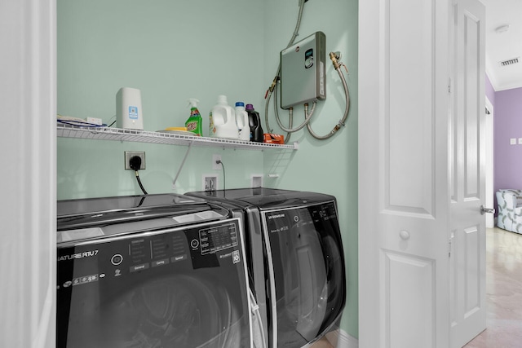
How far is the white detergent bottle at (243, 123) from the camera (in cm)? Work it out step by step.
Endpoints: (239, 101), (245, 140)
True size ≈ 29.9 cm
Size in pixels = √((245 - 239)² + (140 - 101)²) = 39 px
Focal length ≈ 240 px
Distance = focal length · true size / size in pixels = 240 · 29.9 / 39 = 184.0 cm
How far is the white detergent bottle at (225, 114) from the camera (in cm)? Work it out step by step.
Endpoints: (223, 95), (223, 138)
True size ≈ 31.3 cm
Size in pixels = 138 - 95 = 43 px
Distance = focal length · true size / size in pixels = 240 · 31.3 / 43 = 174.7 cm
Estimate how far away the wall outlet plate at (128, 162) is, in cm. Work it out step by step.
Endpoints: (124, 160), (145, 160)
True size ≈ 13.8 cm
Size in pixels = 145 - 124 = 21 px
Distance = focal length · true size / size in pixels = 240 · 13.8 / 21 = 157.7 cm
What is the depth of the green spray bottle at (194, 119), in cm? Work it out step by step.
Endpoints: (193, 98), (193, 133)
True size ≈ 24.0 cm
Size in pixels = 133 - 98 = 35 px
Distance = focal length · true size / size in pixels = 240 · 24.0 / 35 = 164.6 cm
